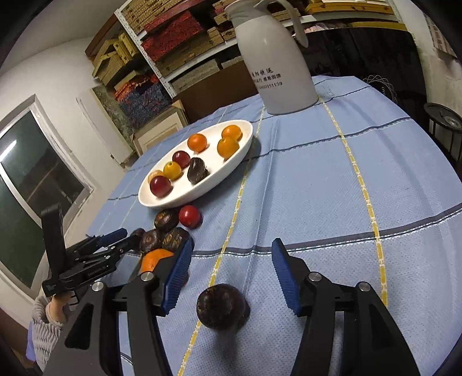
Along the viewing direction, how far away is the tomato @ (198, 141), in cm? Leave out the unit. 37.3
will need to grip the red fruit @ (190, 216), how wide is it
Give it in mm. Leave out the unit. 29
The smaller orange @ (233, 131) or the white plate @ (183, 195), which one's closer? white plate
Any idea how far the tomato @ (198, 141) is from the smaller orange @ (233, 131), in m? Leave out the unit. 0.092
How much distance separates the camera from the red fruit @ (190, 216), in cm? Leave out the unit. 22.2
